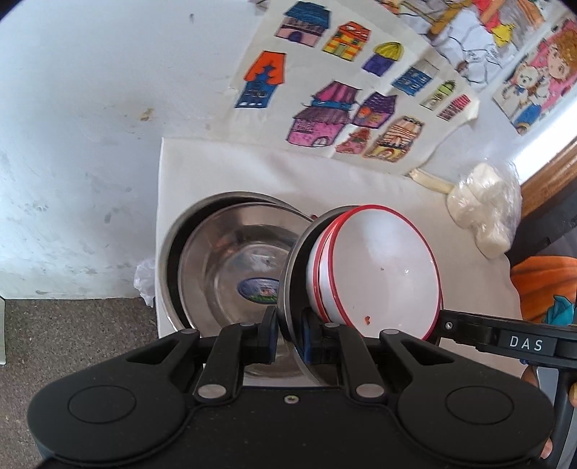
From the camera's point of view, which is nearer: the spot at pixel x=232, y=156 or the spot at pixel x=168, y=342? Answer in a sentence.

For the spot at pixel x=232, y=156 versus the spot at pixel x=168, y=342, closer to the camera is the spot at pixel x=168, y=342.

Depth reading at the spot at pixel x=311, y=26? (in inches) Answer in a sentence.

The spot at pixel x=311, y=26 has a depth from the camera of 7.8 inches.

Under 1 inch from the camera, the spot at pixel x=288, y=435? (Y/N)

N

At what distance from the camera does the spot at pixel x=230, y=112 appear? (in inches) Answer in a sentence.

The distance between the camera and the spot at pixel x=230, y=112 comes out to 11.1 inches.

Estimate the camera's range to the spot at pixel x=453, y=85. (in inches) Answer in a sentence.

The photo places the spot at pixel x=453, y=85 at a depth of 11.4 inches.

